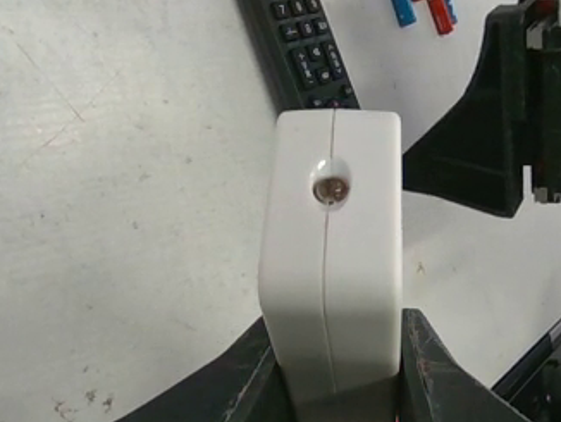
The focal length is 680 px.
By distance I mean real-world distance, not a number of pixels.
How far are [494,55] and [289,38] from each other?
0.310 feet

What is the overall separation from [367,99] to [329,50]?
6.7 cm

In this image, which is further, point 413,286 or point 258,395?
point 413,286

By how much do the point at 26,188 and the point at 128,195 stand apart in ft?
0.130

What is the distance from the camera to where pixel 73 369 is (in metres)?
0.238

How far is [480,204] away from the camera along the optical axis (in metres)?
0.344

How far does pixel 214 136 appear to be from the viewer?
30.3cm

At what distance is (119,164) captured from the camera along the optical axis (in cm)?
26.4

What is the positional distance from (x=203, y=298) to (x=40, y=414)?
0.080 metres

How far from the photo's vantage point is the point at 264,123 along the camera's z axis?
32.9 cm

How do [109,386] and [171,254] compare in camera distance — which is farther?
[171,254]

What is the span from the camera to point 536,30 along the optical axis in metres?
0.286

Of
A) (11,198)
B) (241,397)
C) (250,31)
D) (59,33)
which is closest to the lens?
(241,397)

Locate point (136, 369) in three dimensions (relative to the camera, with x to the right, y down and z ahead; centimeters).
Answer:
(-5.2, 5.9, 25.7)

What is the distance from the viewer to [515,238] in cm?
54.0

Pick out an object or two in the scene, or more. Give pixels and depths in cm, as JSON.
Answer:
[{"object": "slim white rectangular remote control", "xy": [332, 235], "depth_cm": 9.7}]

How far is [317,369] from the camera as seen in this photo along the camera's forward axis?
0.357 ft

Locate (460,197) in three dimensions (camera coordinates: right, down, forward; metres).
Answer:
(0.096, -0.007, 0.352)
